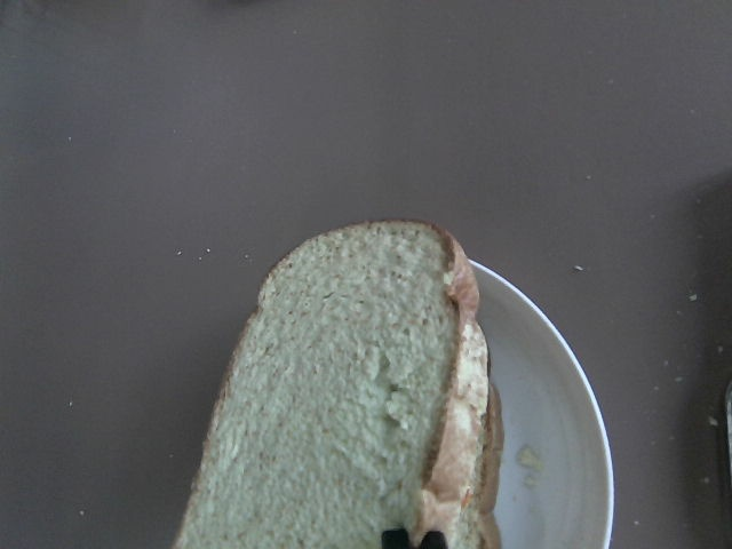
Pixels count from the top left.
Query: Is the spot at column 101, row 126 less than 30 centimetres from the camera? (yes/no)
Result: no
Query: Is the spot at column 390, row 415 less than 8 centimetres from the camera? (yes/no)
Result: no
Query: Is the spot at column 98, row 406 less than 30 centimetres from the camera? (yes/no)
Result: no
Query: Is the spot at column 689, row 373 less than 30 centimetres from the camera? (yes/no)
Result: yes
Query: Is the spot at column 166, row 38 less than 30 centimetres from the camera? (yes/no)
Result: no
